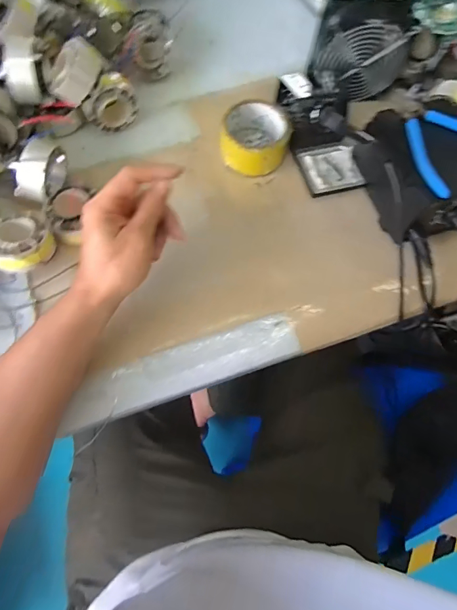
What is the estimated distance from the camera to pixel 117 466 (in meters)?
0.520

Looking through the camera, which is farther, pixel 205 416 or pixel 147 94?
pixel 205 416

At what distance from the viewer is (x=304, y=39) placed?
24.14 inches

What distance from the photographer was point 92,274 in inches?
14.30

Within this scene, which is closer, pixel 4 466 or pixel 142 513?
pixel 4 466

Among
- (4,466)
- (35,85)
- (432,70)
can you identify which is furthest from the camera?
(432,70)

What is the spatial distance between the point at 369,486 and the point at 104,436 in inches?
14.85

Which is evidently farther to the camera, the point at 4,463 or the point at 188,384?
the point at 188,384

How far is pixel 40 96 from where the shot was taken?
1.570ft

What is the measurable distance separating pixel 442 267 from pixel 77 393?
0.446 m

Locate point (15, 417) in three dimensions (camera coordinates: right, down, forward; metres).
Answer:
(-0.183, 0.096, 0.344)

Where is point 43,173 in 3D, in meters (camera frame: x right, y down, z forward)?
(-0.207, -0.146, 0.445)

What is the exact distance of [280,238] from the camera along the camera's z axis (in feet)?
1.616

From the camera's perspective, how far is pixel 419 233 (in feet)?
1.547

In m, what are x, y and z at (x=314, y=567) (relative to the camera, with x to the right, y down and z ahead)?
(0.082, 0.251, 0.382)

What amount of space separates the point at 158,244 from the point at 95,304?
0.089 metres

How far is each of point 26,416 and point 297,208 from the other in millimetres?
376

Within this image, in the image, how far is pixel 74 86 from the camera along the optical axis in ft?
1.505

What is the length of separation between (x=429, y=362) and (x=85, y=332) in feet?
2.125

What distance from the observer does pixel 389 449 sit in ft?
2.016

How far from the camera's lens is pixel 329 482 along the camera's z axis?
560 millimetres

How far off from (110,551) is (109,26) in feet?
2.280

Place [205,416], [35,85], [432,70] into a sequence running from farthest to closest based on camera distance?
[205,416]
[432,70]
[35,85]
